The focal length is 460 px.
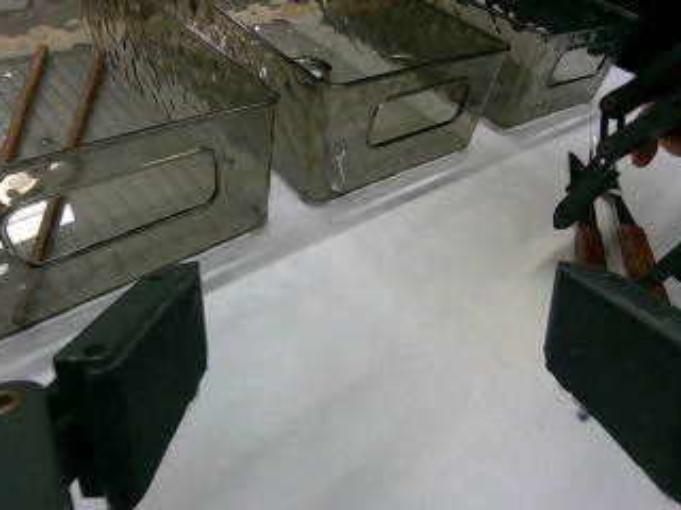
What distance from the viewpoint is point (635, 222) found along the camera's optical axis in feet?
0.97

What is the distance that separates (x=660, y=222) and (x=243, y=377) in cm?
30.2

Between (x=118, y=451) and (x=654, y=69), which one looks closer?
(x=118, y=451)

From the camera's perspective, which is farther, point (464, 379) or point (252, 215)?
point (252, 215)

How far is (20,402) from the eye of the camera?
0.06m

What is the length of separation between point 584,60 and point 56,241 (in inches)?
15.85

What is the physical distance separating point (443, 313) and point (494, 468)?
0.08 m

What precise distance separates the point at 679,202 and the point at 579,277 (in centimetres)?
33.0

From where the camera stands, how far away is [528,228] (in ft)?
0.95

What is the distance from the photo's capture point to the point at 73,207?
24.2 centimetres

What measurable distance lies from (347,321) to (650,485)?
140 millimetres

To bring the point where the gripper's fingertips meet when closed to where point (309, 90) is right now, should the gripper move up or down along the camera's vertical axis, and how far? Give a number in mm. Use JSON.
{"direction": "up", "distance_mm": 89}

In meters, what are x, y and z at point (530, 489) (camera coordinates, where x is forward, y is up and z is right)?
(0.176, -0.090, 0.073)

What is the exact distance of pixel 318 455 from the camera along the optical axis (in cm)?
17.3

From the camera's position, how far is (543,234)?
11.36 inches

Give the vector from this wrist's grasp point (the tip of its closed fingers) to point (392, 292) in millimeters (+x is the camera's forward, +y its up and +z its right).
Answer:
(124, -11, 17)

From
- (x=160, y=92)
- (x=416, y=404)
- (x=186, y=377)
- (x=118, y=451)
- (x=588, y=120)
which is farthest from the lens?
(x=588, y=120)

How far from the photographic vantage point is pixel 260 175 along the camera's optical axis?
226 millimetres

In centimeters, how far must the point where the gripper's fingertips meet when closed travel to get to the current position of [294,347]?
10.2

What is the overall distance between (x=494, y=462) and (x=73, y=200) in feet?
0.79

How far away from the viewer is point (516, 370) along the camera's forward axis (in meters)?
0.21

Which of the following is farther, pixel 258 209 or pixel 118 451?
pixel 258 209

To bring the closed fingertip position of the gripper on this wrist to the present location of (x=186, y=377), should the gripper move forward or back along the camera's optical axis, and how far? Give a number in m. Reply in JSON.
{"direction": "back", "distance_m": 0.027}

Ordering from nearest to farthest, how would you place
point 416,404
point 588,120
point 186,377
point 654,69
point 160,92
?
1. point 186,377
2. point 416,404
3. point 654,69
4. point 160,92
5. point 588,120

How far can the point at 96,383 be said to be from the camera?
0.201 ft

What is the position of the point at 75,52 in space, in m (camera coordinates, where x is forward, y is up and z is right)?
(0.362, 0.160, -0.209)

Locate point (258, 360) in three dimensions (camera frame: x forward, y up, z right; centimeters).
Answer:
(19.8, -4.5, -3.5)
